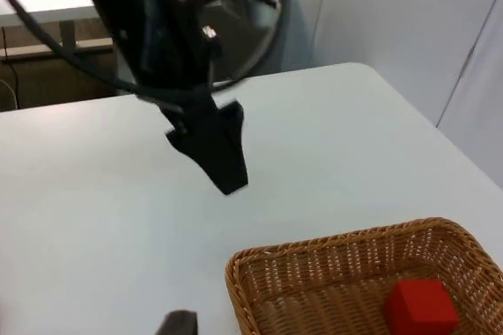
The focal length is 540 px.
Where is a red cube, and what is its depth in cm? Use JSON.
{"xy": [421, 315], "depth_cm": 53.3}
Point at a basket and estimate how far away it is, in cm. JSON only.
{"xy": [307, 299], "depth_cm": 59.9}
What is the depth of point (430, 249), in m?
0.646
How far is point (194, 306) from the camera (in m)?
0.588
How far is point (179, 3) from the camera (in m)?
0.331
